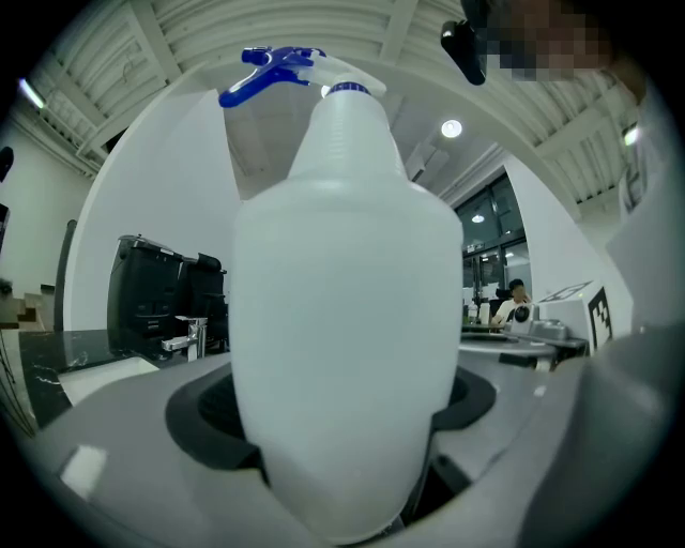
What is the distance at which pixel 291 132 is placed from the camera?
142.25 inches

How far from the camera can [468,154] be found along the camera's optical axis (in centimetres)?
327.9

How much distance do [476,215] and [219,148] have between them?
6.326 meters

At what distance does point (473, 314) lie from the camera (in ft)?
3.895

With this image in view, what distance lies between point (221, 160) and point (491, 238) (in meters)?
6.147

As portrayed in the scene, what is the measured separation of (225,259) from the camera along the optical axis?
2511 millimetres

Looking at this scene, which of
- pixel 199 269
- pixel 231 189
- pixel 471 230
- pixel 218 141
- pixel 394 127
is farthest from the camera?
pixel 471 230

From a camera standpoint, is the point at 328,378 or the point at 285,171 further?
the point at 285,171

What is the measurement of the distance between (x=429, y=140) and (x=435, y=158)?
0.608 metres

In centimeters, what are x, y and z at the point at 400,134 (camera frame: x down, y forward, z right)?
(-373.4, 341.4, 155.9)

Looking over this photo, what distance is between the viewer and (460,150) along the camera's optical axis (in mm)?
3297

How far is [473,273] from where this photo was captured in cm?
385.3

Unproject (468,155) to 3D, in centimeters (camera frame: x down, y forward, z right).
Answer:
(-334.4, 329.4, 356.8)

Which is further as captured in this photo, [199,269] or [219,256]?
[219,256]

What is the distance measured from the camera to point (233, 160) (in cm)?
438.9

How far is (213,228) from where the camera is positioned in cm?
204.9

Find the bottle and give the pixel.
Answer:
(348, 321)

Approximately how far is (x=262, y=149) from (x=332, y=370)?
630.5cm
